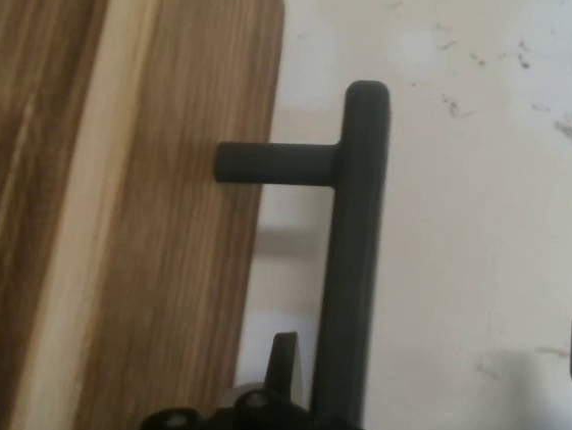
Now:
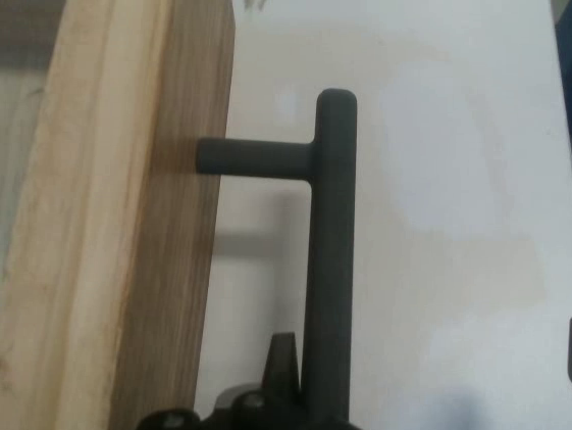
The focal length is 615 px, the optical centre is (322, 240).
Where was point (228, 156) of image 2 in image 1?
moved
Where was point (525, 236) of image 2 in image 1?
out of view
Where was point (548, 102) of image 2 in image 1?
out of view
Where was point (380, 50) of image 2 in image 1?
out of view
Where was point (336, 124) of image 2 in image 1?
moved
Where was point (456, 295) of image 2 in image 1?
out of view
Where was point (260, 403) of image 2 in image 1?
on the gripper
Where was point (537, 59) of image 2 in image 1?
out of view
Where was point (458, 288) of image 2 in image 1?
out of view
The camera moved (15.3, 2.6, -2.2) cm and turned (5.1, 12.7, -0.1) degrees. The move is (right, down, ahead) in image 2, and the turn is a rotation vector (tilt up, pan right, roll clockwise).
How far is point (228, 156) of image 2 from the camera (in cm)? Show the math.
Match in image 1: it moved, so can't triangulate
Depth by eye ≈ 18.7 cm
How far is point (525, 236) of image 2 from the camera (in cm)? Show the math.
Match in image 1: out of view, so can't triangulate
Depth by eye ≈ 28.6 cm
